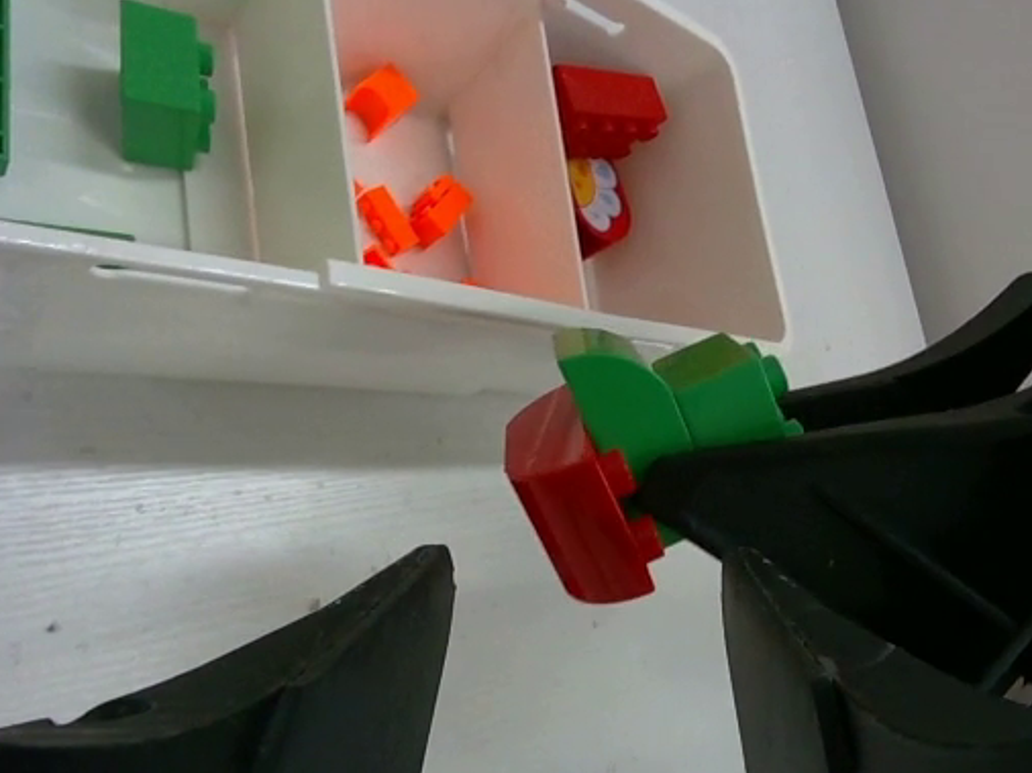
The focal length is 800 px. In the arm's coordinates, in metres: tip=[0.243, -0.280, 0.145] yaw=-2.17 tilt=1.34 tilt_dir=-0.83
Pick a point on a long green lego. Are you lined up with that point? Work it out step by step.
Long green lego: at (168, 102)
Spot straight below the gripper: (288, 645)
Gap right in the image ≈ -0.072 m
Gap up in the image ≈ 0.139 m
Image right, in the arm's axes = (cos(yaw), sin(yaw)) = (cos(-2.17), sin(-2.17)) = (-0.564, -0.826)
Image up, in the arm's axes = (-sin(yaw), cos(yaw)) = (0.826, -0.564)
Move = gap right * image right + gap up * image up = -0.072 * (-0.564, -0.826) + 0.139 * (0.826, -0.564) = (0.155, -0.019) m
Goal = tip + move = (0.243, -0.280) + (0.155, -0.019) = (0.398, -0.299) m
Distance to move = sqrt(0.155^2 + (-0.019)^2) = 0.156 m
Lined up (within 0.02 m)? 0.156 >= 0.02, so no
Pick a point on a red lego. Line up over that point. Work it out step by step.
Red lego: at (572, 486)
Spot straight below the gripper: (288, 645)
Gap right in the image ≈ 0.000 m
Gap up in the image ≈ 0.017 m
Image right, in the arm's axes = (cos(yaw), sin(yaw)) = (cos(-2.17), sin(-2.17)) = (-0.564, -0.826)
Image up, in the arm's axes = (-sin(yaw), cos(yaw)) = (0.826, -0.564)
Move = gap right * image right + gap up * image up = 0.000 * (-0.564, -0.826) + 0.017 * (0.826, -0.564) = (0.014, -0.010) m
Goal = tip + move = (0.243, -0.280) + (0.014, -0.010) = (0.257, -0.290) m
Distance to move = sqrt(0.014^2 + (-0.010)^2) = 0.017 m
Lined up to begin with (within 0.02 m)? 0.017 < 0.02, so yes
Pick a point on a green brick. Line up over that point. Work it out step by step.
Green brick: at (727, 388)
Spot straight below the gripper: (288, 645)
Gap right in the image ≈ 0.021 m
Gap up in the image ≈ 0.037 m
Image right, in the arm's axes = (cos(yaw), sin(yaw)) = (cos(-2.17), sin(-2.17)) = (-0.564, -0.826)
Image up, in the arm's axes = (-sin(yaw), cos(yaw)) = (0.826, -0.564)
Move = gap right * image right + gap up * image up = 0.021 * (-0.564, -0.826) + 0.037 * (0.826, -0.564) = (0.019, -0.038) m
Goal = tip + move = (0.243, -0.280) + (0.019, -0.038) = (0.262, -0.318) m
Distance to move = sqrt(0.019^2 + (-0.038)^2) = 0.042 m
Lined up to begin with (within 0.02 m)? 0.042 >= 0.02, so no
